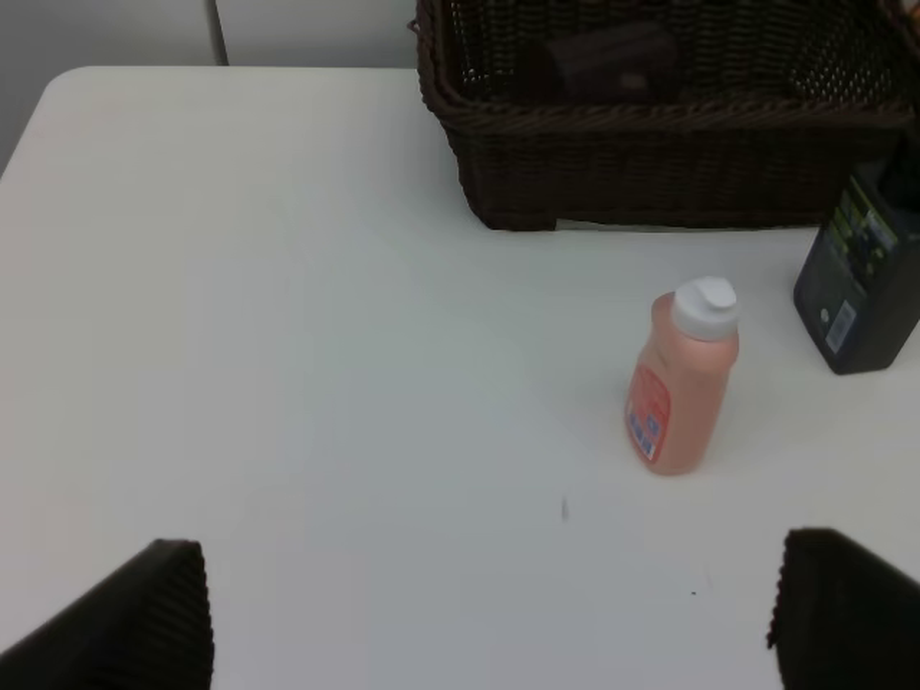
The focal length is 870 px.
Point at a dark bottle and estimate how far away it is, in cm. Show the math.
Pixel: (863, 281)
Endpoints: (856, 167), (856, 373)
Size in the image = 373 - 167 = 206 px
True size ≈ 11.2 cm
Distance = focal length · true size / size in the image = 870 · 11.2 / 206 = 47.3 cm
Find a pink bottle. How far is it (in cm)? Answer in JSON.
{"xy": [683, 380], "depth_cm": 38.9}
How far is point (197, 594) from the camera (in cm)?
10.8
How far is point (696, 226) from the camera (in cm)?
55.9
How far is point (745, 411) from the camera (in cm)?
47.0
